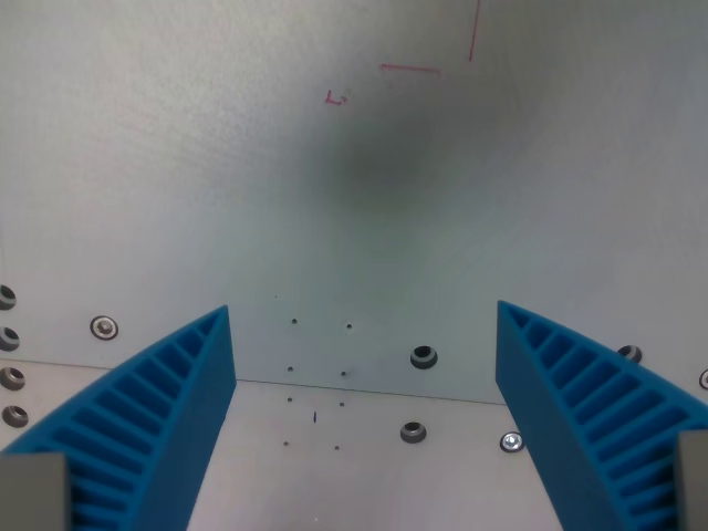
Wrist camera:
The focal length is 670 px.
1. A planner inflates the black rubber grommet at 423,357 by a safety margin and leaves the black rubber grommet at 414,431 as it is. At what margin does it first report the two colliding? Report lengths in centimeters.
4.6 cm.
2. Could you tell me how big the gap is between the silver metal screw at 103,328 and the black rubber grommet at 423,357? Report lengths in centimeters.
19.5 cm.
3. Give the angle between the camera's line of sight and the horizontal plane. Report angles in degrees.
66 deg.
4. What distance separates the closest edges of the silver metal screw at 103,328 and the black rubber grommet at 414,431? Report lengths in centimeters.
20.7 cm.
